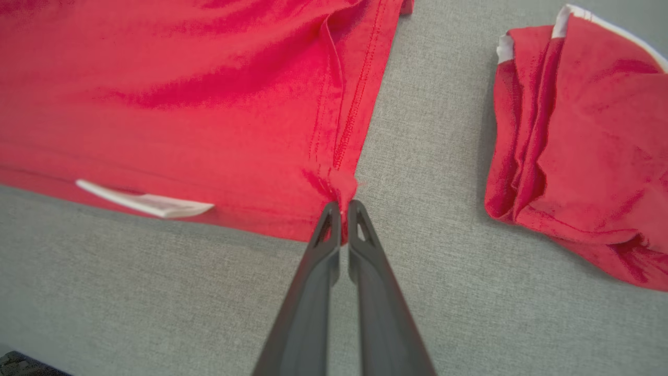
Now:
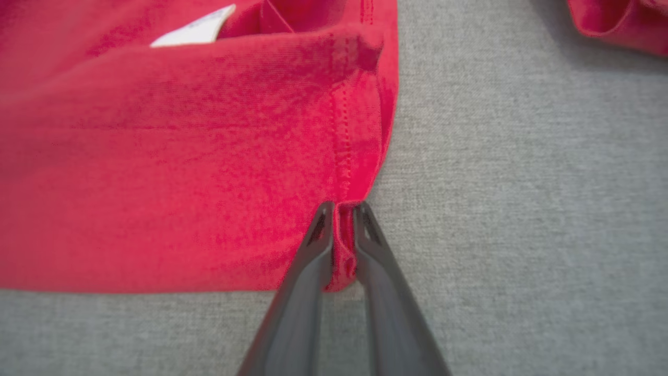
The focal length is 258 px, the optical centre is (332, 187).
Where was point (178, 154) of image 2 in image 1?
[231, 216]
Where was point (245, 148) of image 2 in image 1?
[268, 223]
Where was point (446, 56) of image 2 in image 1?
[403, 192]
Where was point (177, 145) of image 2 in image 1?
[231, 211]
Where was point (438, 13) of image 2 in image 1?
[410, 157]
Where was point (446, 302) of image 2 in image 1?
[350, 333]
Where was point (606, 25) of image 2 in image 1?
[498, 213]
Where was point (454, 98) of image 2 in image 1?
[396, 222]
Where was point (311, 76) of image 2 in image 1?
[314, 197]
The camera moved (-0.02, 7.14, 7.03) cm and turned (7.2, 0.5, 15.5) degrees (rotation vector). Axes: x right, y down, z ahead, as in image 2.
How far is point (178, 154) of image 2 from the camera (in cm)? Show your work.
In image 1: (231, 216)
Lens distortion: small
Without the rotation = (231, 216) rotated by (-7.2, -0.5, -15.5) degrees = (242, 277)
Disparity in y = 277 - 154 = 123 px
Pixels from centre = 277 - 187 = 90 px
Depth = (focal length * move down - pixels from centre * move ahead) / disparity = (258 * 7.14 - 90 * 7.03) / 123 = (1842.12 - 632.7) / 123 = 1209.42 / 123 = 9.8 cm
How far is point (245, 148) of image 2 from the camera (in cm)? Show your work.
In image 1: (268, 223)
Lens distortion: small
Without the rotation = (268, 223) rotated by (-7.2, -0.5, -15.5) degrees = (280, 273)
Disparity in y = 273 - 148 = 125 px
Pixels from centre = 273 - 187 = 86 px
Depth = (focal length * move down - pixels from centre * move ahead) / disparity = (258 * 7.14 - 86 * 7.03) / 125 = (1842.12 - 604.58) / 125 = 1237.54 / 125 = 9.9 cm
